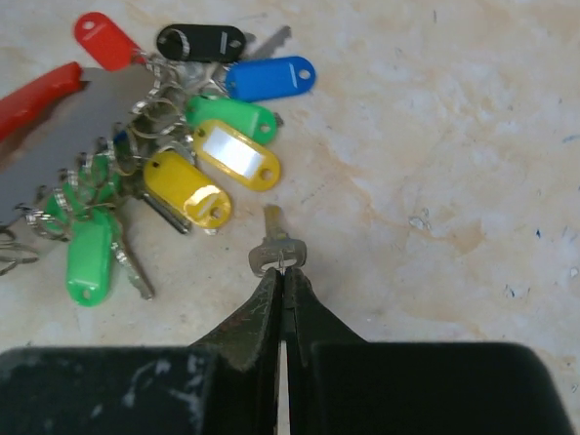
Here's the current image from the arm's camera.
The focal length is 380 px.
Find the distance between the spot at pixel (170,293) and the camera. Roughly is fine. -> About 19 centimeters
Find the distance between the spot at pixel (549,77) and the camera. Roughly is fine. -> About 21 centimeters
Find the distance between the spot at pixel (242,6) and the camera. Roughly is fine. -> About 22 centimeters
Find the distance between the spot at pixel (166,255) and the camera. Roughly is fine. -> About 19 centimeters
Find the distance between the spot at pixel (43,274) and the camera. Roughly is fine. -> About 19 centimeters
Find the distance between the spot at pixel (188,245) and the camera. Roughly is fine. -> About 19 centimeters
